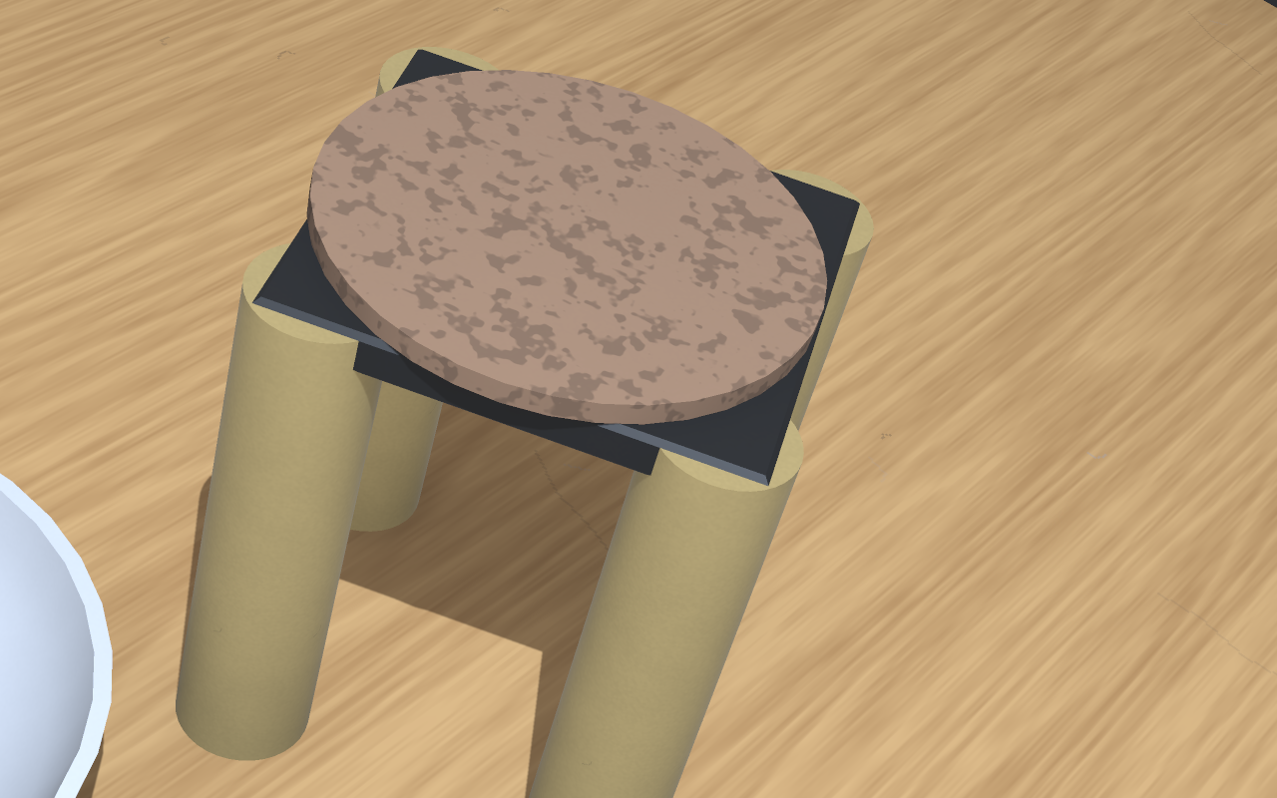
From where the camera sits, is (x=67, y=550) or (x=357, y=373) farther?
(x=67, y=550)

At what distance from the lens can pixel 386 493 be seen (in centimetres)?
46.8

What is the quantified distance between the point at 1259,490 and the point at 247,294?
0.923 ft

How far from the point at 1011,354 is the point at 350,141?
0.227 metres

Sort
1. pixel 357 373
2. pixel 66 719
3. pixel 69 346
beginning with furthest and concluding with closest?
pixel 69 346 > pixel 66 719 > pixel 357 373

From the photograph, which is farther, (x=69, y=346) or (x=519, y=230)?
(x=69, y=346)

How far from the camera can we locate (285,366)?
0.363 m

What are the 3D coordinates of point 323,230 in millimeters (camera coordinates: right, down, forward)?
(-50, -27, 371)

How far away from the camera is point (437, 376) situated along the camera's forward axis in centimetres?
36.2

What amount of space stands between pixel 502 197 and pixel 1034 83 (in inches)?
12.29

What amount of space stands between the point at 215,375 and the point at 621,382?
0.531ft

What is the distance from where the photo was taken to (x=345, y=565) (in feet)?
1.529

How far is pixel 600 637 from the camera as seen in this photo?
38.7cm

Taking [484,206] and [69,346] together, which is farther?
[69,346]

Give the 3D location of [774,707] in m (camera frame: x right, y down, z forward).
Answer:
(0.027, 0.061, 0.464)

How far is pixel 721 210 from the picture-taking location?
15.77 inches

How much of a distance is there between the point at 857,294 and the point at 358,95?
0.437 ft

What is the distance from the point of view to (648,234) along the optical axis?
0.391m

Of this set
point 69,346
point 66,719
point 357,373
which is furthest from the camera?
point 69,346

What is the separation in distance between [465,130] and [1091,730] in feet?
0.606

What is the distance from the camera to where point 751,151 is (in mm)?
607

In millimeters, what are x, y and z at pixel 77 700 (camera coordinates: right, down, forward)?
(-94, 50, 393)

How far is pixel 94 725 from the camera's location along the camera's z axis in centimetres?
38.3
